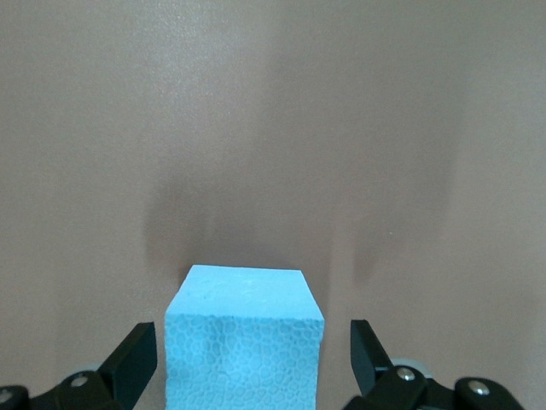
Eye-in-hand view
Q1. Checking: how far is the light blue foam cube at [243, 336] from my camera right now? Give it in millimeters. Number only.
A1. 121

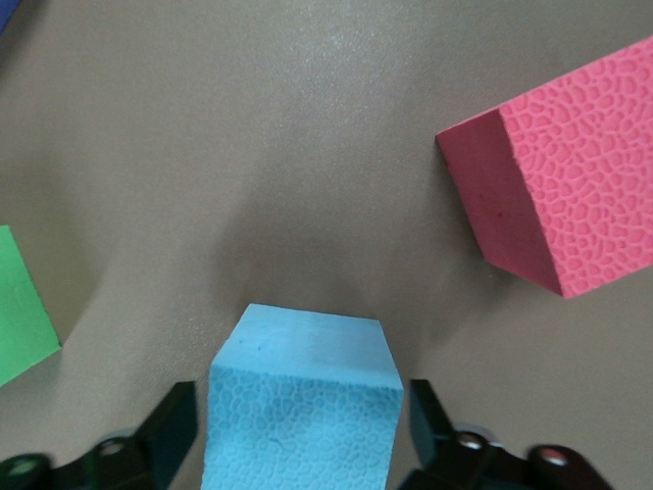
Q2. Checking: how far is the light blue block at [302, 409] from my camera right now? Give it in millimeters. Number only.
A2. 115

